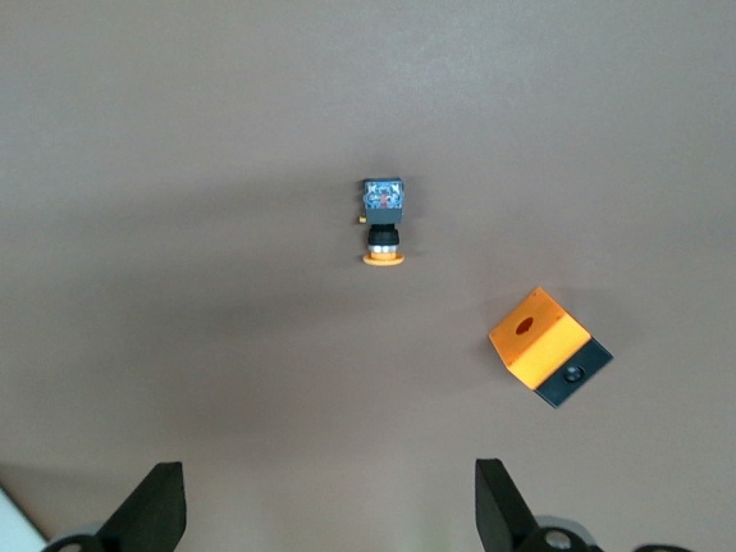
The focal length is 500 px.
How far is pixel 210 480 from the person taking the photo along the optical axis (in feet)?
1.853

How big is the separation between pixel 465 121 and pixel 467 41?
0.064 meters

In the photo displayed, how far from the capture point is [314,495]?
57.3 centimetres

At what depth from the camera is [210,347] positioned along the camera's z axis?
1.681 ft

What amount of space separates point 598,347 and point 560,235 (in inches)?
4.45

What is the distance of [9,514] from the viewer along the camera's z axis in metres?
0.554

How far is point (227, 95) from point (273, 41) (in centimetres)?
6.1

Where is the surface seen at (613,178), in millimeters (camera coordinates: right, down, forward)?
(228, -90, 462)

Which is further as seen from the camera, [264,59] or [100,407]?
[100,407]

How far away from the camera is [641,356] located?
519 millimetres

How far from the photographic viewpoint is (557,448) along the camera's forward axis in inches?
21.84

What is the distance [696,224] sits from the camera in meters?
0.476

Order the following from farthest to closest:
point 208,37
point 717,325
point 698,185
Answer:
point 717,325, point 698,185, point 208,37

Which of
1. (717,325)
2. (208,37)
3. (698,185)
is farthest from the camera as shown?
(717,325)

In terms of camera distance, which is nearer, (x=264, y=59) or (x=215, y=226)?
(x=264, y=59)

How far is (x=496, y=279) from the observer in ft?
1.612

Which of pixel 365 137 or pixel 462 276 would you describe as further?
pixel 462 276

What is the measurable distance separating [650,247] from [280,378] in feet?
1.295

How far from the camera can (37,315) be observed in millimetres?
501

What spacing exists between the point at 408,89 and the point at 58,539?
412 millimetres

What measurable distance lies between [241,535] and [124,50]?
1.773ft

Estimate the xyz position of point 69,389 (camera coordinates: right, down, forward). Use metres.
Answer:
(-0.324, 0.124, 0.527)

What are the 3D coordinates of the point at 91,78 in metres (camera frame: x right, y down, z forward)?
(-0.243, -0.173, 0.433)
